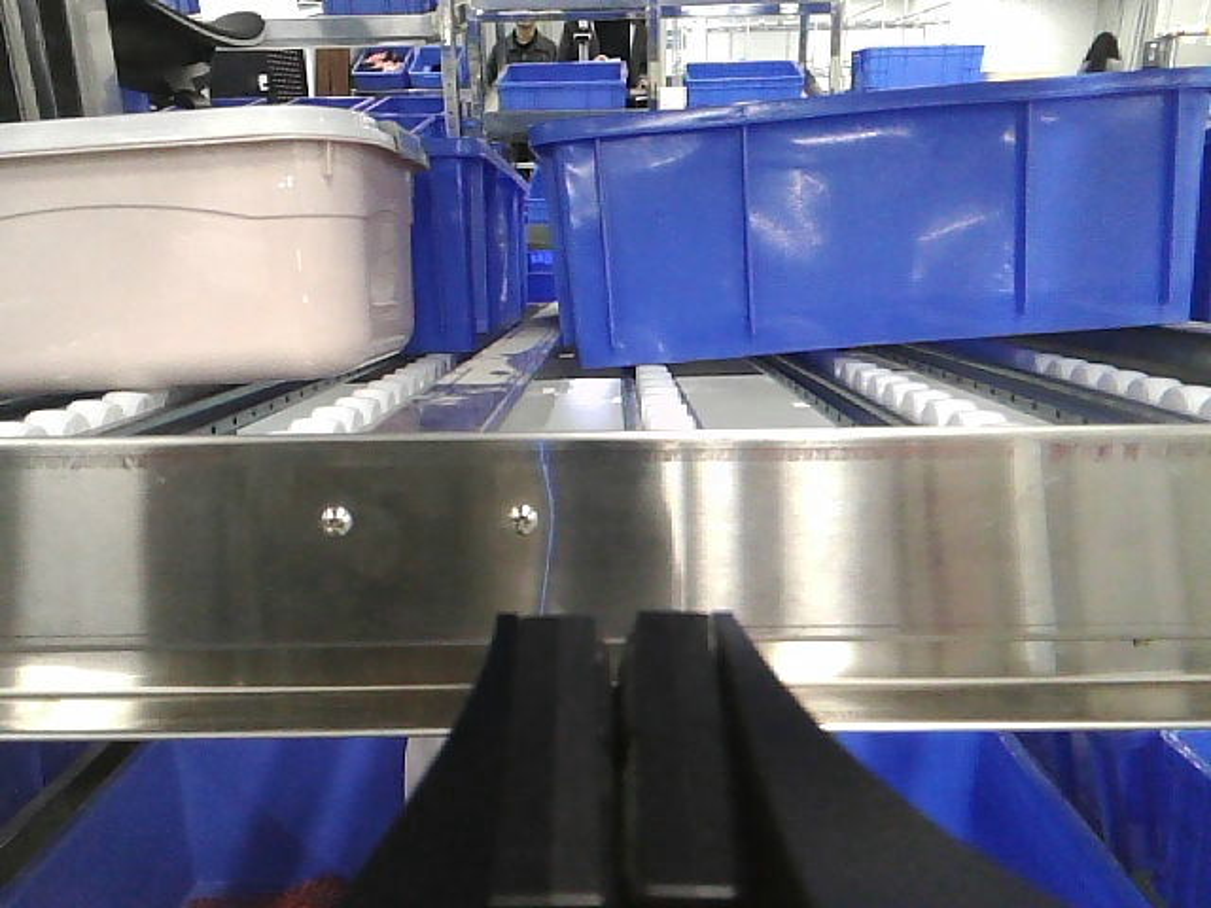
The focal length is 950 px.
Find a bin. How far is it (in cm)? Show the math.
Pixel: (188, 244)
Endpoints: (205, 108), (216, 382)
Size in the image = √((216 - 205)² + (382 - 108)²) = 274 px
True size ≈ 14.7 cm
Depth = focal length · true size / size in the image = 950 · 14.7 / 274 = 51.0 cm
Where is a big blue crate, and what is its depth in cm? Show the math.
Pixel: (892, 207)
Endpoints: (870, 93), (889, 343)
Size in the image = √((889 - 870)² + (343 - 93)²) = 251 px
True size ≈ 16.5 cm
Depth = focal length · true size / size in the image = 950 · 16.5 / 251 = 62.5 cm
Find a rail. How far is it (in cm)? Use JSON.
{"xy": [757, 532], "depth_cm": 28.6}
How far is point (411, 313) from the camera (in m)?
0.663
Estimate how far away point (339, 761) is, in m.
0.881
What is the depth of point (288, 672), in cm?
30.2
